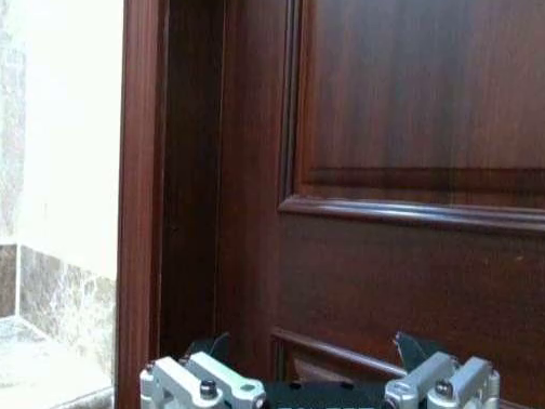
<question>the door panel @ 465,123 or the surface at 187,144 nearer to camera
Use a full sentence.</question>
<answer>Weighing the door panel @ 465,123 against the surface at 187,144 for camera distance, the nearer is the door panel @ 465,123.</answer>
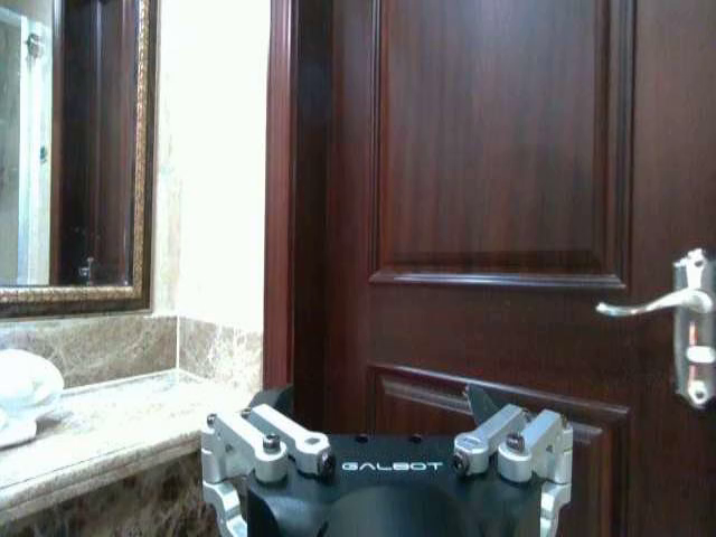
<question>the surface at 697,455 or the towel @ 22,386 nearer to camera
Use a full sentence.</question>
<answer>Weighing the surface at 697,455 against the towel @ 22,386 for camera distance, the nearer is the surface at 697,455.</answer>
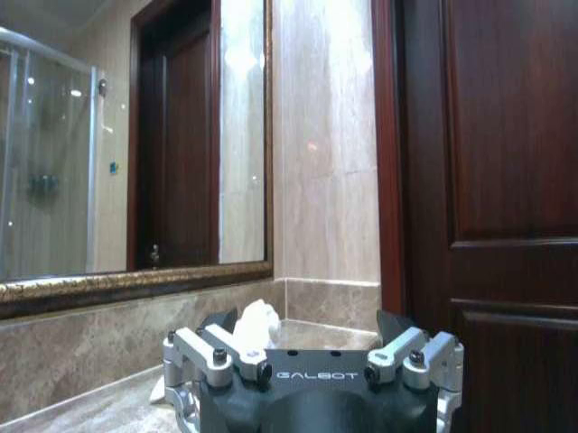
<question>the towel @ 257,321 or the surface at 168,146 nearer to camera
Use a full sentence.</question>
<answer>Weighing the towel @ 257,321 against the surface at 168,146 for camera distance, the nearer is the towel @ 257,321.</answer>
